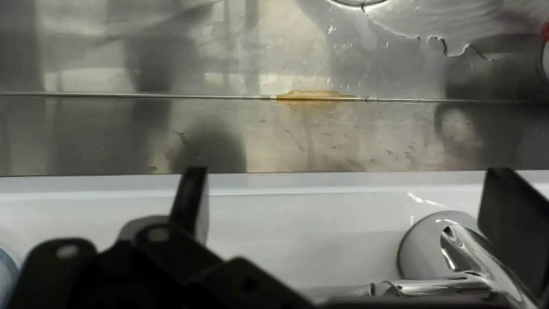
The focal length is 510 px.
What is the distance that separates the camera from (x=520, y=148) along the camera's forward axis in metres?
0.369

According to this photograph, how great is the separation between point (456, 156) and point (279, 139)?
11.5cm

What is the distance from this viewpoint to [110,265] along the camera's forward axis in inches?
4.38

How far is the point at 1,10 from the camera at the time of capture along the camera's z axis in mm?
352

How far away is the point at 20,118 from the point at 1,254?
0.130 m

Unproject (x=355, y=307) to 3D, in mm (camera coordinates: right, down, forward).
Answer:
(15, 28, 97)

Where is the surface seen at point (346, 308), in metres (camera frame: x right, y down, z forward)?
(0.013, 0.028, 0.096)

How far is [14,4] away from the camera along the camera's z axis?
0.352 m

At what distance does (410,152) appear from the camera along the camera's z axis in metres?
0.337

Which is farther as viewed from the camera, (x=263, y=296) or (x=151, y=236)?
(x=151, y=236)

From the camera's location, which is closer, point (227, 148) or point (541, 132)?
point (227, 148)

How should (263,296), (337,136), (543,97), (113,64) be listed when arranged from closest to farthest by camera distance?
(263,296) → (337,136) → (113,64) → (543,97)

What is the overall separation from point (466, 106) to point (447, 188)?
0.197 metres

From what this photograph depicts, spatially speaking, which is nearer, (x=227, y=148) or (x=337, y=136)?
(x=227, y=148)

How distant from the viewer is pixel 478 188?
0.954 feet

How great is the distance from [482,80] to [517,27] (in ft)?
0.173

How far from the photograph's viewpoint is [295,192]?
0.267 metres

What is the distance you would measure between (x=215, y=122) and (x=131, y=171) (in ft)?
0.323

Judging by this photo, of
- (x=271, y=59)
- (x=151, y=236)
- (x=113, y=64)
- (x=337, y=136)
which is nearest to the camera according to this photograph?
(x=151, y=236)

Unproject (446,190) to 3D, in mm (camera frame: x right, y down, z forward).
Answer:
(94, 20, 286)

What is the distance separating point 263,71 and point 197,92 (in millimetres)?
56

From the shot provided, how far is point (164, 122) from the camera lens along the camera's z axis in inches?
13.80

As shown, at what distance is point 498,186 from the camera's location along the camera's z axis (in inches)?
6.00
